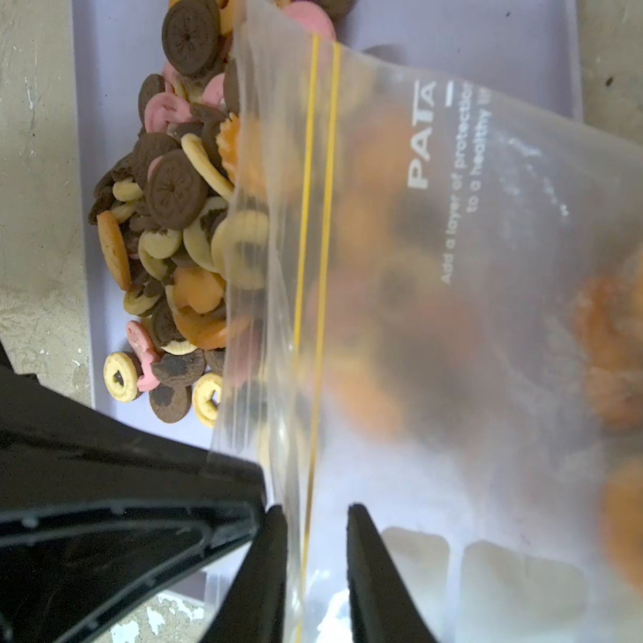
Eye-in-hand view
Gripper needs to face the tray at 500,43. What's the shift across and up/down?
Approximately 73mm right and 116mm up.

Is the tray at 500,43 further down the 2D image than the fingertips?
No.

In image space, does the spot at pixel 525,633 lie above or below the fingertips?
In the frame, the spot at pixel 525,633 is below the fingertips.

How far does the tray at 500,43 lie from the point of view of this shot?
About 144mm from the camera.

